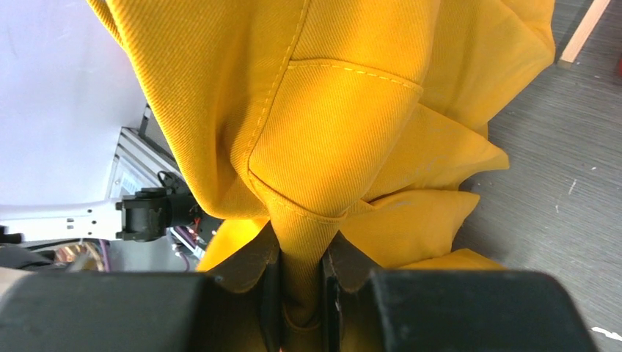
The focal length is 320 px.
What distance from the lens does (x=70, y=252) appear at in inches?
31.04

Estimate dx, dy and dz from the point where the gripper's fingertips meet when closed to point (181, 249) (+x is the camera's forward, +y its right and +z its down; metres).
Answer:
(0.514, -0.260, 0.128)

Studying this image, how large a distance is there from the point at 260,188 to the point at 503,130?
356 mm

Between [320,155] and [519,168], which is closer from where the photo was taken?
[320,155]

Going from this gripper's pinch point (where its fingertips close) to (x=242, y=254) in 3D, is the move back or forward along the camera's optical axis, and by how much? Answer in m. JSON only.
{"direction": "back", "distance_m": 0.057}

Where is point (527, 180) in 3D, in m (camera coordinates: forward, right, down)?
(0.346, 0.242, 0.001)

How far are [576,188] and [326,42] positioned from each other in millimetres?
363

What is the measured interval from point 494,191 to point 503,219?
0.033 metres

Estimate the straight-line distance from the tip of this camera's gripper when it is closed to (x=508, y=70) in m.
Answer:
0.237

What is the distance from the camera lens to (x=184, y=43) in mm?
75

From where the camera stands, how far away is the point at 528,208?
1.135 ft

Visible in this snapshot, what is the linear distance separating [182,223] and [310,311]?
54.5 cm

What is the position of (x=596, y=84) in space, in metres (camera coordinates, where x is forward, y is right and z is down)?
(0.313, 0.289, -0.095)

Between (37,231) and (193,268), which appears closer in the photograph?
(37,231)

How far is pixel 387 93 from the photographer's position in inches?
3.50

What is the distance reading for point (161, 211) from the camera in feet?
1.722

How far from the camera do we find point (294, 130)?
94mm

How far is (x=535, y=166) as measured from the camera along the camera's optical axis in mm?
342

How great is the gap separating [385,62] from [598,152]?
35.2 centimetres

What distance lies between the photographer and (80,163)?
738mm

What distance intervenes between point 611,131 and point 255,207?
0.375 meters

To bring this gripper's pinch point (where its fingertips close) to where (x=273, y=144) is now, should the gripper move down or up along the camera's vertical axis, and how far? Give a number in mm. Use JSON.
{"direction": "up", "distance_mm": 29}

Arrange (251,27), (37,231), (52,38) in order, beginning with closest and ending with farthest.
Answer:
1. (251,27)
2. (37,231)
3. (52,38)

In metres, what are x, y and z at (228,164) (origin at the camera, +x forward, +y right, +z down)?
(0.107, -0.026, -0.005)

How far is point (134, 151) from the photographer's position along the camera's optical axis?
29.36 inches

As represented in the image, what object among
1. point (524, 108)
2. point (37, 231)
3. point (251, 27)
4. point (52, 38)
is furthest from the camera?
point (52, 38)
